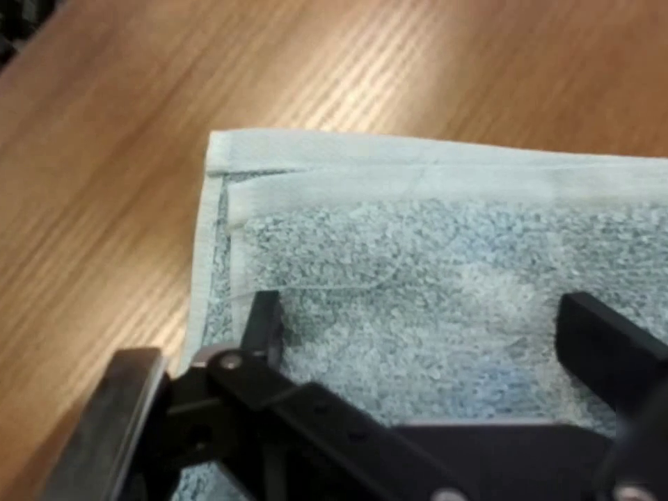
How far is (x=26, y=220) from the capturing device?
0.187 meters

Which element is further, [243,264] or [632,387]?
[243,264]

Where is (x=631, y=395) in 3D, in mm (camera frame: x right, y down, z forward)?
(72, 35, 124)

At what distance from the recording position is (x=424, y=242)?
166mm

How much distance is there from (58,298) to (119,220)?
34 millimetres

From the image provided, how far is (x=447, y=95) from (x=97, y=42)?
0.459 feet

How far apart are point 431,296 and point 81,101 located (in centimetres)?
15.2

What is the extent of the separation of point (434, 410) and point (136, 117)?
0.496 ft

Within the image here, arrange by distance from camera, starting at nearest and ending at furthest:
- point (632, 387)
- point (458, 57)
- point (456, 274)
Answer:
1. point (632, 387)
2. point (456, 274)
3. point (458, 57)

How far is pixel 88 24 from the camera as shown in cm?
20.7

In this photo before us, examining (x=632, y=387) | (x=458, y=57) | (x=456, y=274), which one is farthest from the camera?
(x=458, y=57)

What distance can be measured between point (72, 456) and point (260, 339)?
0.053m

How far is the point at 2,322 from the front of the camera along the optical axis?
0.583ft

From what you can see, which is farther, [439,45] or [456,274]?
[439,45]

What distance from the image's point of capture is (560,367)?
15.8 cm

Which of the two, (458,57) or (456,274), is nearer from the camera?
(456,274)

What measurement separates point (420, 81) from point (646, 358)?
0.401ft

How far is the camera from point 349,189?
0.567ft

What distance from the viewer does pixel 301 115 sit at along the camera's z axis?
0.628ft

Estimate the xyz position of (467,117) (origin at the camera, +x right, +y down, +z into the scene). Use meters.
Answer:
(0.049, -0.049, 0.188)

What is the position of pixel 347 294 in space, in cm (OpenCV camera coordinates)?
(0.4, 1.4, 16.5)

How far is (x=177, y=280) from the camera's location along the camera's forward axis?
179 mm

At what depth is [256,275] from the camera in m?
0.168
